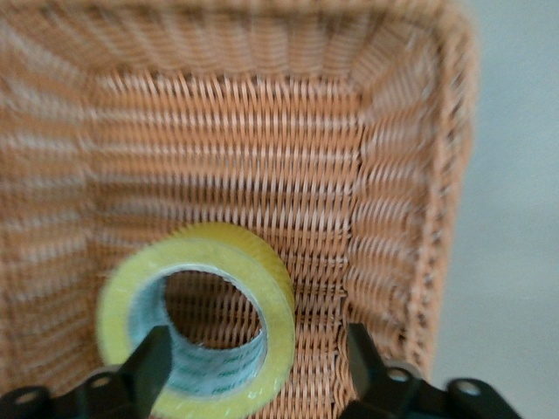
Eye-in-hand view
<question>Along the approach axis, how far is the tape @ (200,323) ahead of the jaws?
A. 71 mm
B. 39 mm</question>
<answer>A. 71 mm</answer>
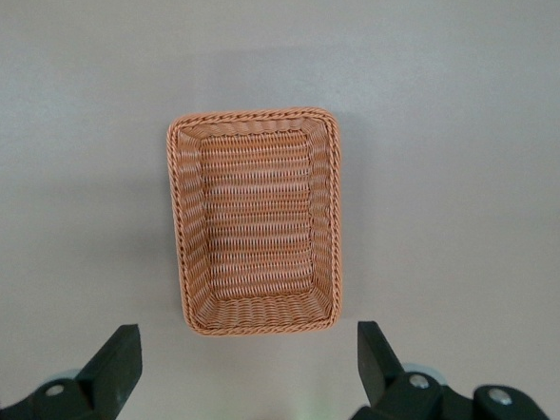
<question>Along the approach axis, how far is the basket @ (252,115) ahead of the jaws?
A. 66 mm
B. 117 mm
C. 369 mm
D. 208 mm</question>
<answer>C. 369 mm</answer>
